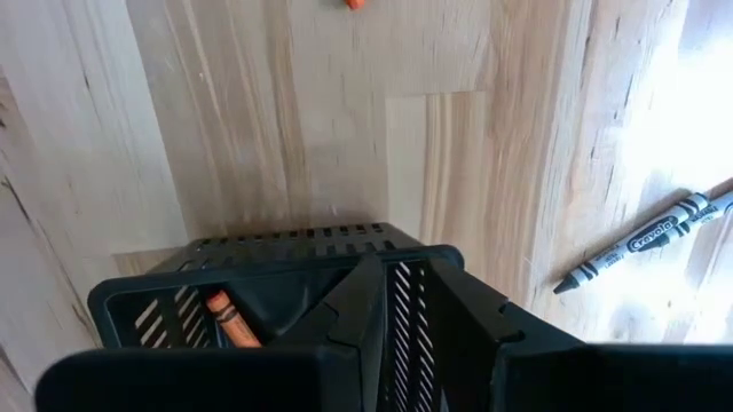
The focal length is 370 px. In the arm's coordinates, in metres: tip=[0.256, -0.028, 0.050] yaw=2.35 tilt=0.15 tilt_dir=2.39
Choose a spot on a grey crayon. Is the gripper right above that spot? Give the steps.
Grey crayon: pixel (693, 204)
Spot straight below the gripper: (402, 253)
Error right in the image ~ 0.168 m
Error up in the image ~ -0.010 m (as if seen from straight overhead; perspective puts the point's pixel above the landing spot)
Image right, in the arm's axes = (cos(yaw), sin(yaw)) = (cos(2.35), sin(2.35)) = (-0.703, 0.711)
Image up, in the arm's axes = (-sin(yaw), cos(yaw)) = (-0.711, -0.703)
Move = error right * image right + error up * image up = 0.168 * (-0.703, 0.711) + (-0.010) * (-0.711, -0.703) = (-0.111, 0.126) m
Target = tip + move = (0.256, -0.028) + (-0.111, 0.126) = (0.145, 0.098) m
Length of the move = sqrt((-0.111)**2 + 0.126**2) = 0.168 m
Lined up (within 0.02 m)? 0.168 >= 0.02, so no
